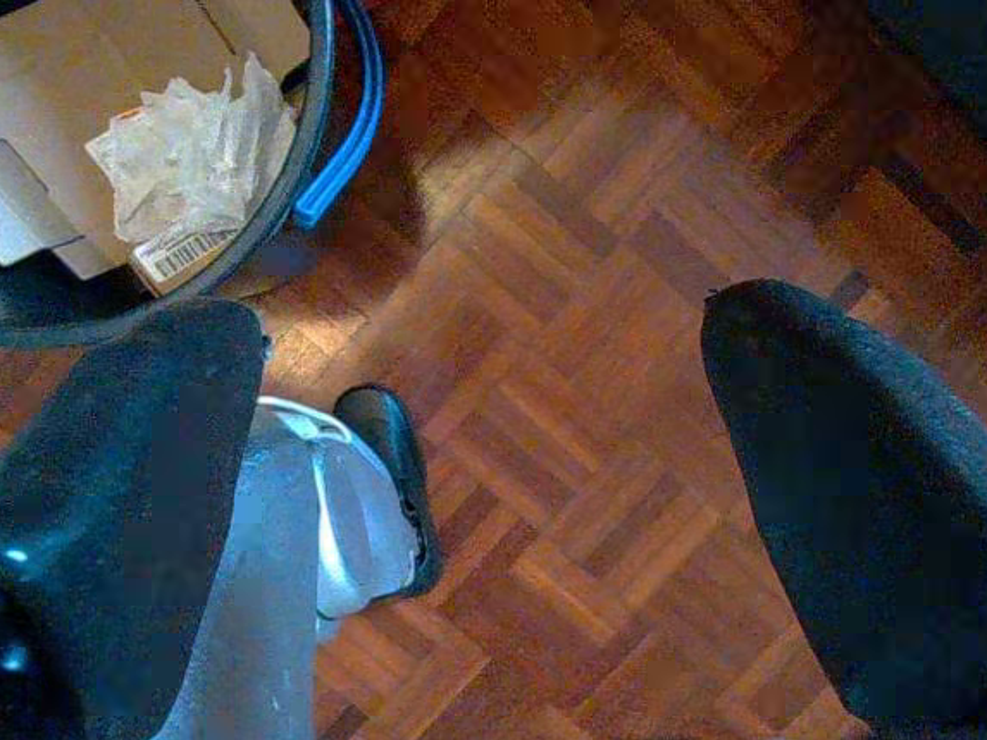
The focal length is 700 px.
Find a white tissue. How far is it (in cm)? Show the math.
Pixel: (193, 159)
Edge pixels: (172, 81), (225, 229)
Size in pixels = √((225 − 172)² + (229 − 81)²) = 157 px
Actual size ≈ 10.5 cm
Distance from the camera = focal length × actual size / size in pixels = 700 × 10.5 / 157 = 46.8 cm
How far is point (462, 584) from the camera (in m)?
0.648
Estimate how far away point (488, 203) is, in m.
0.609
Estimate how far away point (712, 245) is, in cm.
61.9
